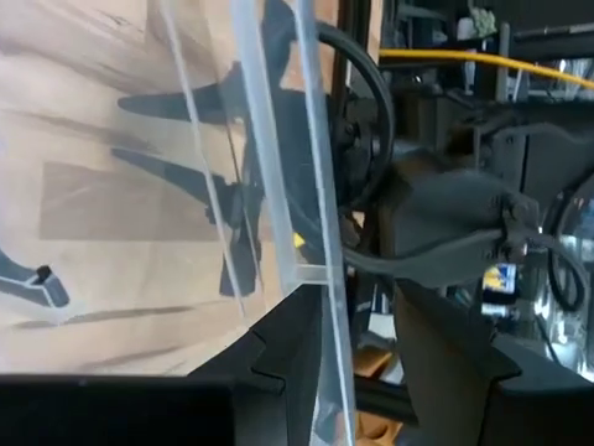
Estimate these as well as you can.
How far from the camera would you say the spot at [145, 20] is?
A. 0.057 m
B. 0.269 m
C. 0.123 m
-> B
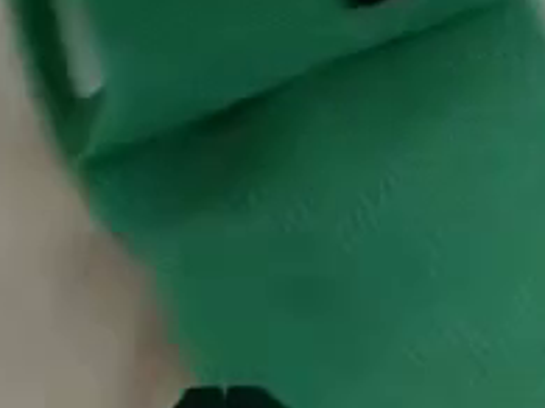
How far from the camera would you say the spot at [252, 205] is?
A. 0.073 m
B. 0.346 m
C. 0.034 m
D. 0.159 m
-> D
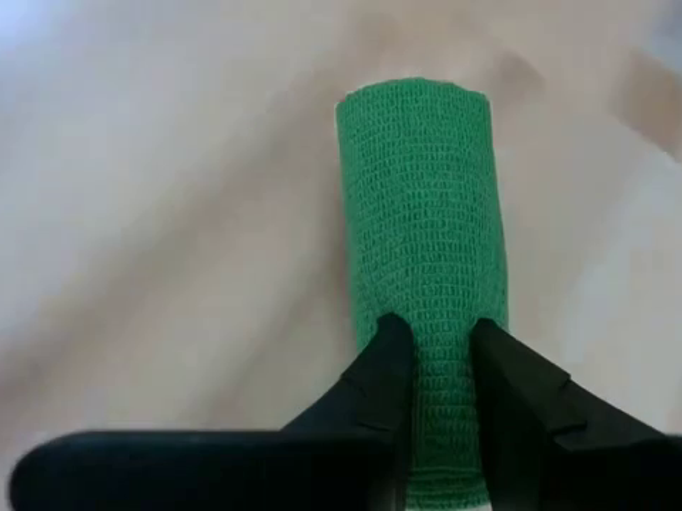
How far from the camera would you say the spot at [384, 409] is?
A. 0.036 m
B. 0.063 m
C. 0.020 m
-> B
